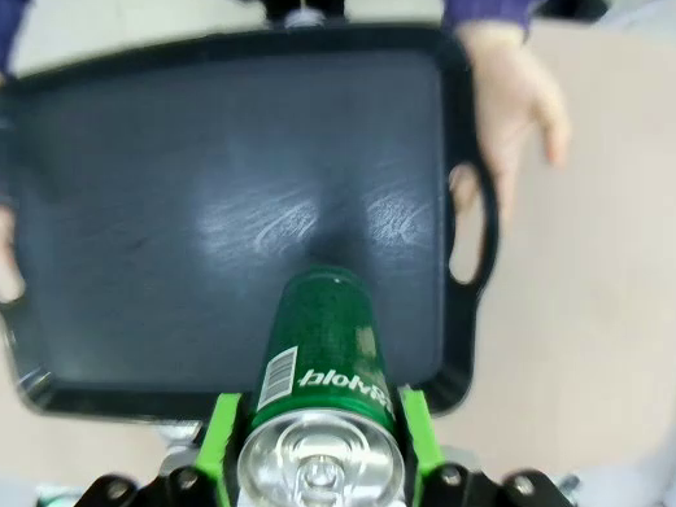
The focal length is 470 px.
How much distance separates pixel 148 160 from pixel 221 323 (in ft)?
0.47

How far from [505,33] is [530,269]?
0.998 feet

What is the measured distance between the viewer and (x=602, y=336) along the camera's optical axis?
1.768 feet

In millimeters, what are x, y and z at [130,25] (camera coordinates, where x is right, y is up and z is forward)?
(-659, 737, 1290)

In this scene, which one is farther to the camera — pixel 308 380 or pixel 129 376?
pixel 129 376

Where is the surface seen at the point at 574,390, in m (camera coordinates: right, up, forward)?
(0.312, -0.179, 0.552)

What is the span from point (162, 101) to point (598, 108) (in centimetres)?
47.9

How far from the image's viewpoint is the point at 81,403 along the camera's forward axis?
1.173 ft

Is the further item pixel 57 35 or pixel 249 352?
pixel 57 35

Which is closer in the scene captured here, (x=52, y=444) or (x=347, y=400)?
(x=347, y=400)

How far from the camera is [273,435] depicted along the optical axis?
0.12 meters

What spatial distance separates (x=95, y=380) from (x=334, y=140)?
0.29 m

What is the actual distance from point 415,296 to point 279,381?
0.24 meters

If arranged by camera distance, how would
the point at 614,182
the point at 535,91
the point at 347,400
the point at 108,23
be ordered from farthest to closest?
1. the point at 108,23
2. the point at 614,182
3. the point at 535,91
4. the point at 347,400

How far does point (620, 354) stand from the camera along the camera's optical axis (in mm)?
544

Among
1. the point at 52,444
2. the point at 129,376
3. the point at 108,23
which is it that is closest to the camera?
the point at 129,376

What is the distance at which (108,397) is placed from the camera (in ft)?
1.20

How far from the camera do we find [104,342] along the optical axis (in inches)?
14.57

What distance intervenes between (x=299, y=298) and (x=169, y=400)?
23.2cm

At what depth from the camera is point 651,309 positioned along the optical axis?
0.53 metres

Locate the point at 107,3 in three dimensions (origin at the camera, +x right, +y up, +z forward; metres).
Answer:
(-0.757, 0.836, 1.278)

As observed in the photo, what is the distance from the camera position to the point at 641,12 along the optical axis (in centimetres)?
84.2

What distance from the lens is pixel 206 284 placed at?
0.36 m
